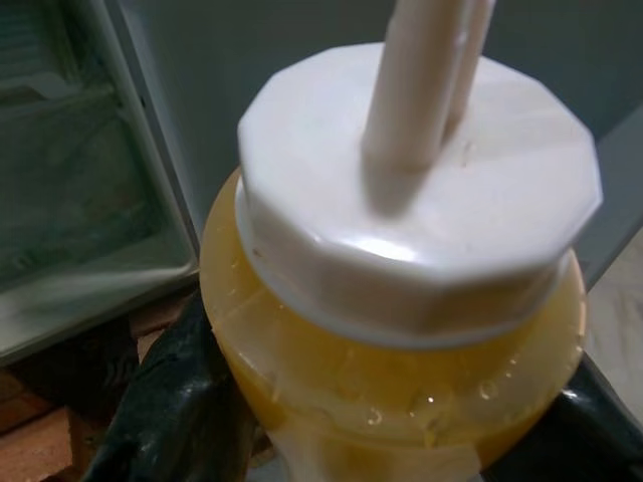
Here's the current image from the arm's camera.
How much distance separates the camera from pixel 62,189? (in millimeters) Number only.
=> 479
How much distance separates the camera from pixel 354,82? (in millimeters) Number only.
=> 61
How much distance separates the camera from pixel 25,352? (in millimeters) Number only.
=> 482
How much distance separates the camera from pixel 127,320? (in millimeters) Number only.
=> 544
